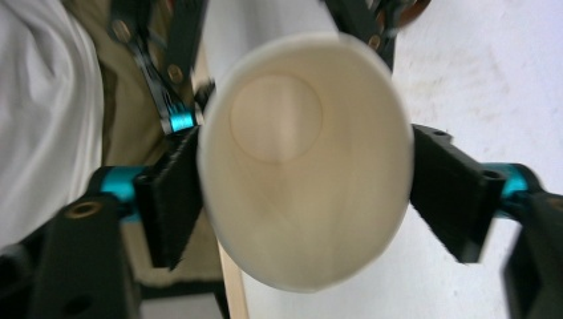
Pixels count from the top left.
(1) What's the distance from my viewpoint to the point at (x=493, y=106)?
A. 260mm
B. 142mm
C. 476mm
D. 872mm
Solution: A. 260mm
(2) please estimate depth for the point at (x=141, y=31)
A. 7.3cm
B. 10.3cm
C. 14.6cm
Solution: B. 10.3cm
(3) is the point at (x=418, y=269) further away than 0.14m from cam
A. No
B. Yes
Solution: B. Yes
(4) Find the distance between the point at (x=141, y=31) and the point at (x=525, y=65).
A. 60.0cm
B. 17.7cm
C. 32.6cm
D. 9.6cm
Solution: C. 32.6cm
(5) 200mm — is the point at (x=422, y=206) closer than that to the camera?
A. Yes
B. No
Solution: A. Yes
